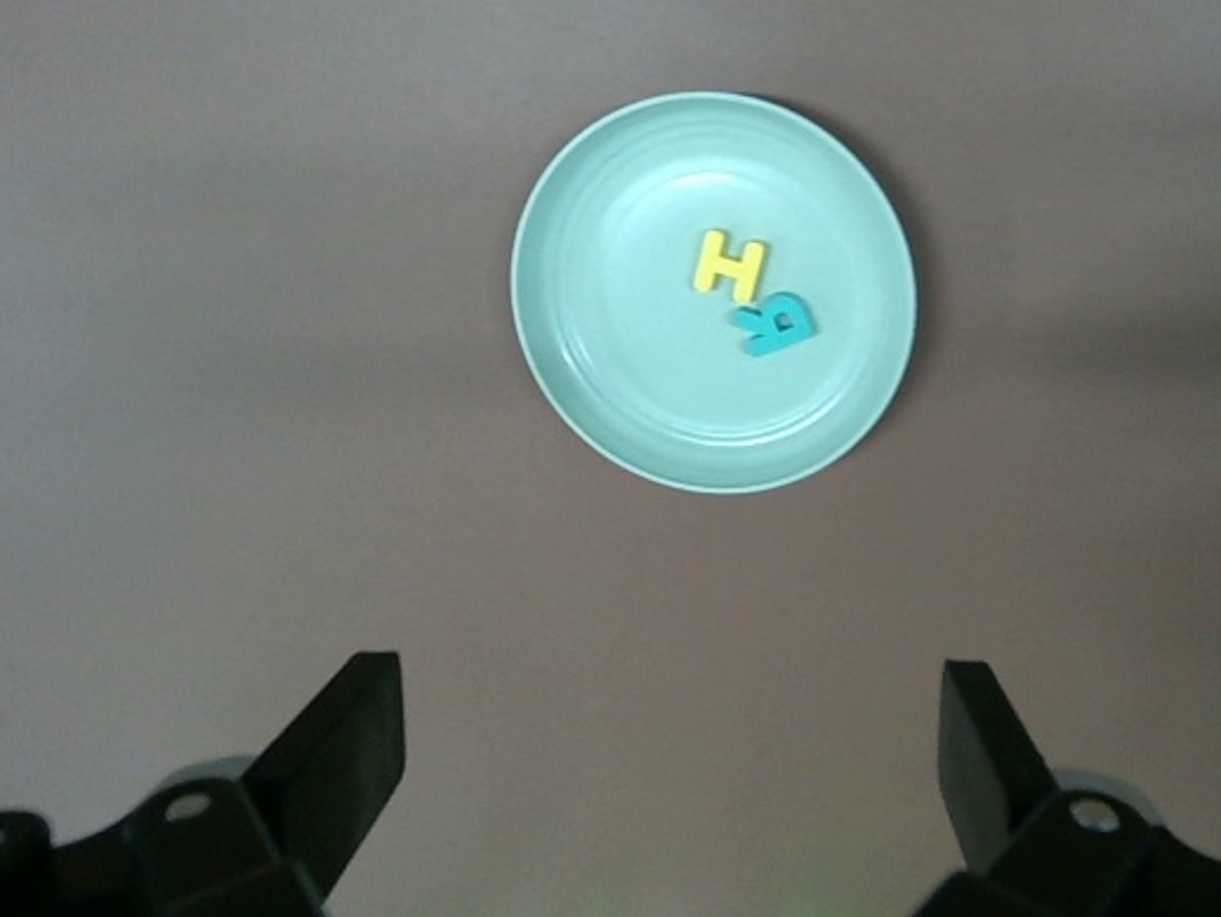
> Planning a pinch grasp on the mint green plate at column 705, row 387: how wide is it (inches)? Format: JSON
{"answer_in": 7.8}
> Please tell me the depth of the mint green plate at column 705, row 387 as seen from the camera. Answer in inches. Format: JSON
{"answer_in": 18.8}
